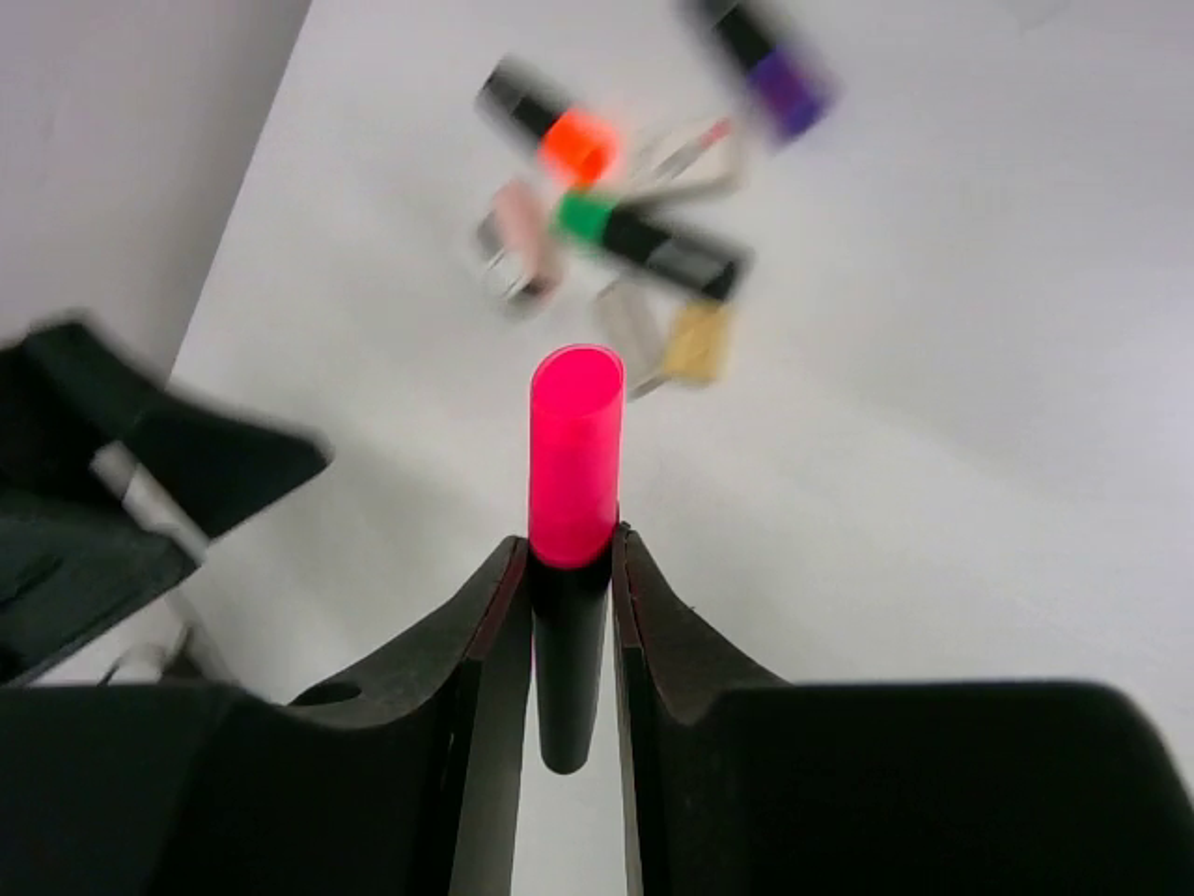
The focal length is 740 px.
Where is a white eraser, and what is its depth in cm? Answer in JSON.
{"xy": [694, 157], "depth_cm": 32.1}
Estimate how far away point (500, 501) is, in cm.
38.7
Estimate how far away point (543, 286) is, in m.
0.37
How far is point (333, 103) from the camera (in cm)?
51.9
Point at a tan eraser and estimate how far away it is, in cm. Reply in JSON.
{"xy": [698, 344], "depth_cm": 31.7}
